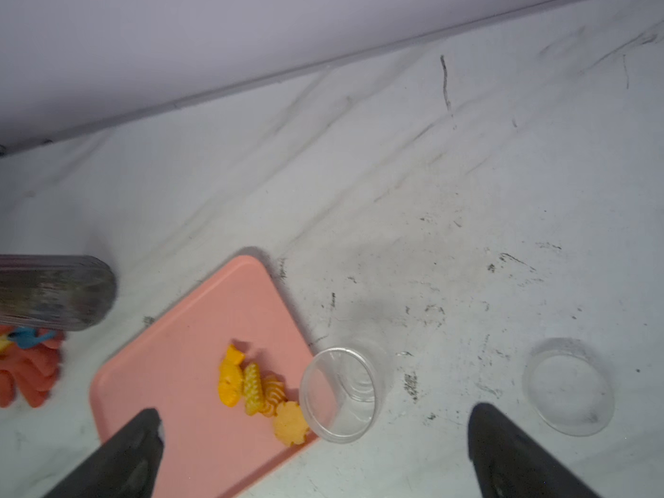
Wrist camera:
Input: Which way should the tray near (168, 381) slide to reach the nearer side edge of the photo, right or left?
Output: left
Input: When the tray near (168, 381) is dragged toward the photo's centre, which side of it trails, right or left?
Output: left
